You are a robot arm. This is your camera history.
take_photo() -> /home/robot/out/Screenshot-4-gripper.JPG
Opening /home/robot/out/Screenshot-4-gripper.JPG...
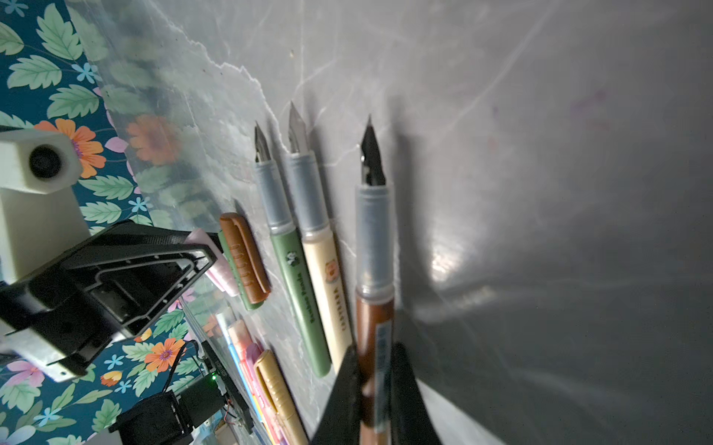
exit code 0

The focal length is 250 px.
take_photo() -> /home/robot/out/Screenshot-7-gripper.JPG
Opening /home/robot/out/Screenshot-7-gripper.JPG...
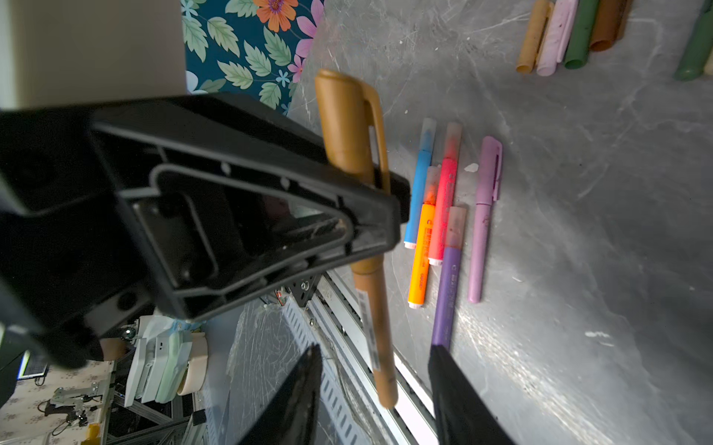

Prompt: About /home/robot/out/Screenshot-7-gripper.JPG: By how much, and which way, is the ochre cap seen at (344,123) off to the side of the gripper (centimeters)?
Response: left by 0.6

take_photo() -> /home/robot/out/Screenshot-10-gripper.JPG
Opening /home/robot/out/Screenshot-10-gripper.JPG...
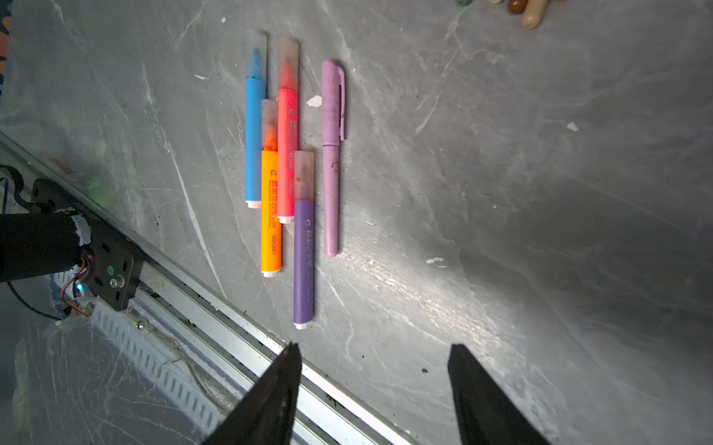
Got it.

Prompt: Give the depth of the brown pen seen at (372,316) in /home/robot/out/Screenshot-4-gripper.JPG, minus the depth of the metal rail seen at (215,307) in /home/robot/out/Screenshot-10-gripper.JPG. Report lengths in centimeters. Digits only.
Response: -17.7

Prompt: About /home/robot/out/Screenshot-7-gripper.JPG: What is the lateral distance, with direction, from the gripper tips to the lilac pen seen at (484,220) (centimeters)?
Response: right by 9.9

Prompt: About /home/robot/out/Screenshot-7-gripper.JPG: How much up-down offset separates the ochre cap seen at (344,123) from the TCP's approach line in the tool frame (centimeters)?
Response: up by 7.8

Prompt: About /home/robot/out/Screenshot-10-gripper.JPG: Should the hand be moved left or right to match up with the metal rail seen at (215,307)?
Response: left

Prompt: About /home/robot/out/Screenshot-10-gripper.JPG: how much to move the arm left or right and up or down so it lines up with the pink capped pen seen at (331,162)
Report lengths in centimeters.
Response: left by 2.7 / up by 3.6

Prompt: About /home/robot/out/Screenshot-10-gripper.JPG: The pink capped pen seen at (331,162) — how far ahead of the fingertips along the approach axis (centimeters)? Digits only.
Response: 12.1

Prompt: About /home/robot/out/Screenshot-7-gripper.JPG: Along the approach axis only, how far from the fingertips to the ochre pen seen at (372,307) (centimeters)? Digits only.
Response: 0.6

